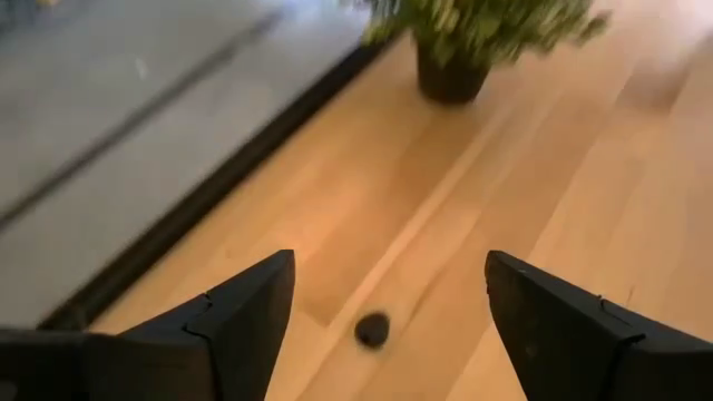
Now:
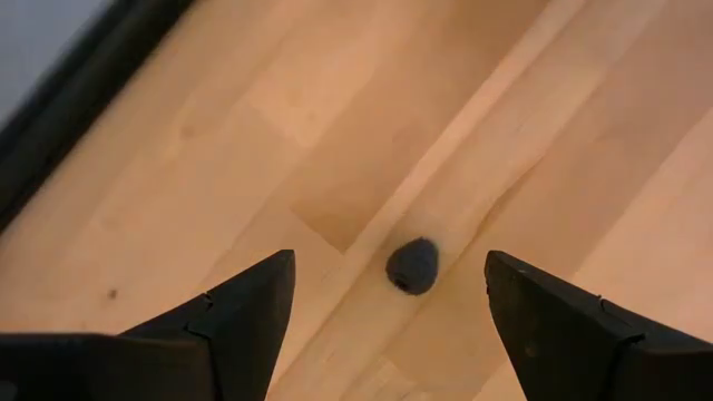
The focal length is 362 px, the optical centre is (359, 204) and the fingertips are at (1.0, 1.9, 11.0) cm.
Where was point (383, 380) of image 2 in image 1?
out of view
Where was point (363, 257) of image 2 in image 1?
[339, 331]
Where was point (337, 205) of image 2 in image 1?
[322, 295]
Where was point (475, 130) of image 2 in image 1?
[407, 247]
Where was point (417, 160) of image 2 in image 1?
[372, 267]
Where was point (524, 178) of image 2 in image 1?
[441, 274]
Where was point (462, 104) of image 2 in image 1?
[399, 230]
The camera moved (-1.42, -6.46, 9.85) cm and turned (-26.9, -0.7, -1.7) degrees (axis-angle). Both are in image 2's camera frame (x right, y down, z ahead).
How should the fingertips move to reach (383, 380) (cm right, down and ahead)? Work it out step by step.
Match in image 1: out of view, so can't triangulate
Depth ~ 17.9 cm
Right of the camera = (x - centre x) * depth / focal length = (383 - 359) * 17.9 / 362 = 1.2 cm
Down from the camera = (y - centre y) * depth / focal length = (380 - 204) * 17.9 / 362 = 8.7 cm
From the fingertips = (right, down, depth) - fingertips = (1.2, 8.7, 17.9) - (1.0, 1.9, 11.0) = (0.2, 6.8, 6.9) cm
Would closing now pinch that exact spot? no
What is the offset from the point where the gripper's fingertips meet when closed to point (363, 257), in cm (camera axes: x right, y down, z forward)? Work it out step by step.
Match in image 1: (339, 331)
Lens distortion: small
With the camera's turn undone = (339, 331) rotated by (26.9, 0.7, 1.7) degrees = (343, 155)
Parallax in y = 155 - 257 = -102 px
Pixels from centre = 155 - 204 = -49 px
Depth = (focal length * move down - pixels from centre * move ahead) / parallax = (362 * (-6.46) - (-49) * 9.85) / (-102) = (-2338.52 - (-482.65)) / (-102) = -1855.87 / (-102) = 18.2 cm
Right of the camera = (x - centre x) * depth / focal length = (363 - 359) * 18.2 / 362 = 0.2 cm
Down from the camera = (y - centre y) * depth / focal length = (257 - 204) * 18.2 / 362 = 2.7 cm
From the fingertips = (right, down, depth) - fingertips = (0.2, 2.7, 18.2) - (1.0, 1.9, 11.0) = (-0.8, 0.8, 7.2) cm
Would closing now pinch that exact spot? no
